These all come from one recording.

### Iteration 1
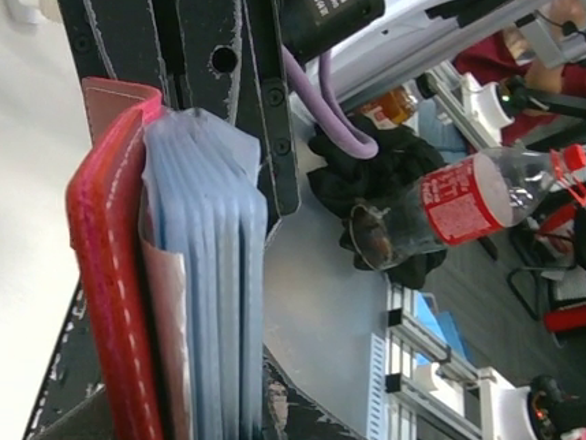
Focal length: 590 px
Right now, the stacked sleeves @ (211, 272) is 79 millimeters from the gripper tips.
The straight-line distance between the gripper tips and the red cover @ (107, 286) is 85 millimeters.

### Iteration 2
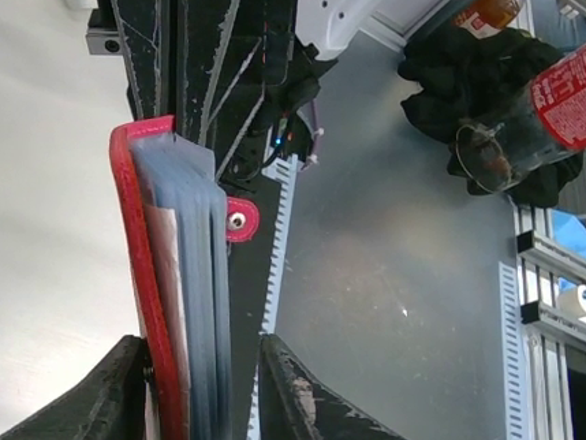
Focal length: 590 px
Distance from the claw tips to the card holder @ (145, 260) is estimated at 37 millimeters.
